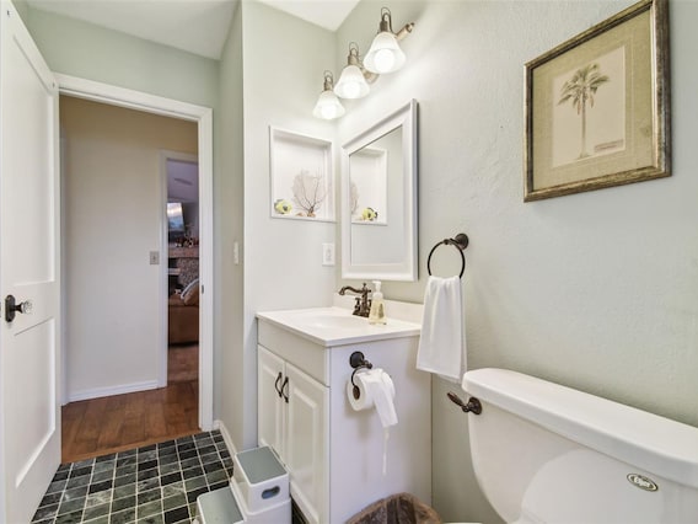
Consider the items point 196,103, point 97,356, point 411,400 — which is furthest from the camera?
point 97,356

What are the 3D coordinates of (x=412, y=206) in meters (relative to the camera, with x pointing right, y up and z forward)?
(0.26, 0.23, 1.37)

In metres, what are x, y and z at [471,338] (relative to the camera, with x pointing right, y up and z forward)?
(0.42, -0.27, 1.14)

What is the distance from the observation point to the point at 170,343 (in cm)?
413

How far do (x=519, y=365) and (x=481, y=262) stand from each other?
0.34 m

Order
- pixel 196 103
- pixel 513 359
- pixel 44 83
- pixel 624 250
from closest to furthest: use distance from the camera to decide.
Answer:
pixel 624 250 → pixel 513 359 → pixel 44 83 → pixel 196 103

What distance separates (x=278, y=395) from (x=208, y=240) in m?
1.18

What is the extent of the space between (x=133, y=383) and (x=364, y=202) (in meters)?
2.48

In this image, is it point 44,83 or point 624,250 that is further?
point 44,83

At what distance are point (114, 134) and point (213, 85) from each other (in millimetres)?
1066

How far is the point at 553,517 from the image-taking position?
706 millimetres

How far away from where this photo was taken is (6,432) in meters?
1.10

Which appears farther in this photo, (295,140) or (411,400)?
(295,140)

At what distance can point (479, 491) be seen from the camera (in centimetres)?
110

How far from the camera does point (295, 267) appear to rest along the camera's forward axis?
1822 millimetres

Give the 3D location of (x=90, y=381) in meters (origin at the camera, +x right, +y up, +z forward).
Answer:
(-2.04, -0.94, 2.53)

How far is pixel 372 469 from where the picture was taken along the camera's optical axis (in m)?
1.14

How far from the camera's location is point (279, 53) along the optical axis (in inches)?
70.7

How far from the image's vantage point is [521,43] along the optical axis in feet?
3.30

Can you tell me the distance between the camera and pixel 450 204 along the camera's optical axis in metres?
1.24

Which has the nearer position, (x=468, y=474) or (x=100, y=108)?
(x=468, y=474)

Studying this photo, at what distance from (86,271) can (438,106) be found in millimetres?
2781

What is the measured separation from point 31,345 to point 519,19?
2.16 m
